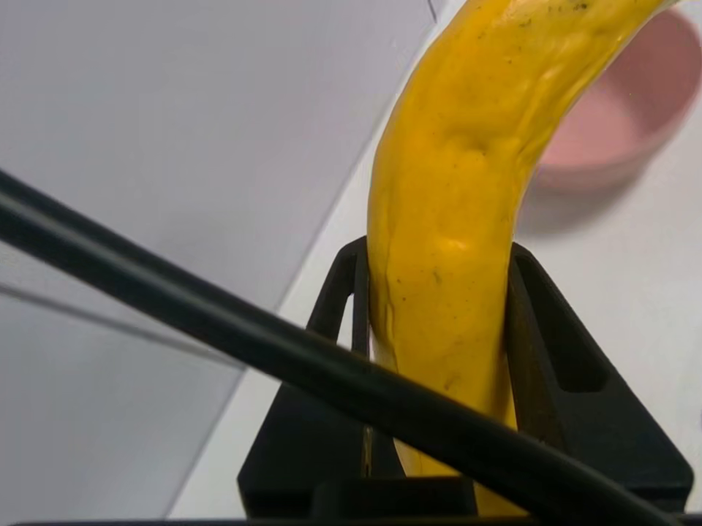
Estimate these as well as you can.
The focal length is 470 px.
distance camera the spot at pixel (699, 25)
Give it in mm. 355 mm
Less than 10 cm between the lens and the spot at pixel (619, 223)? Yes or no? no
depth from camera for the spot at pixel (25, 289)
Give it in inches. 11.5 in
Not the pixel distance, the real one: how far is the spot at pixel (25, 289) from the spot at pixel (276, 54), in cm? 23.5 cm
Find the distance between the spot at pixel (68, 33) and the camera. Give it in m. 0.273 m
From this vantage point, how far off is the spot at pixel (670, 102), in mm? 307 mm
